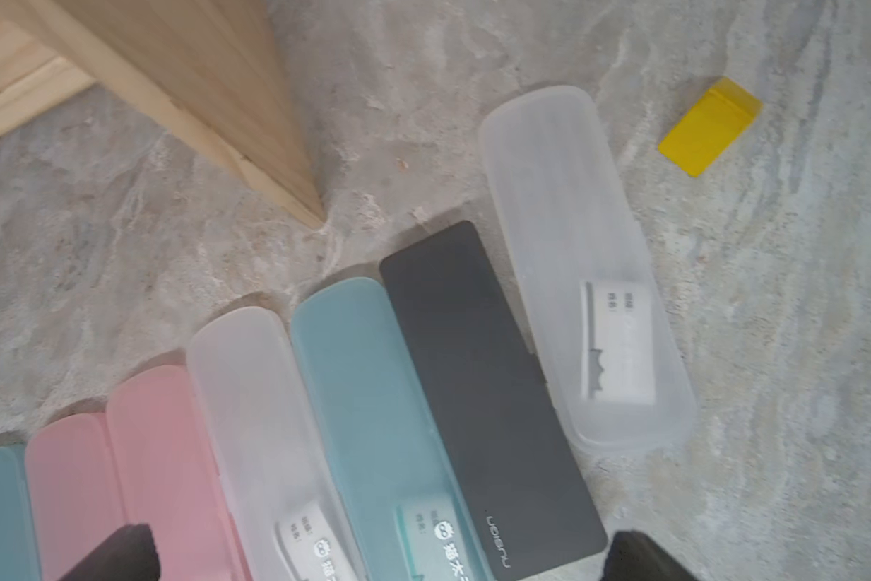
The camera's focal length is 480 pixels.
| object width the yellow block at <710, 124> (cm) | 3.0 |
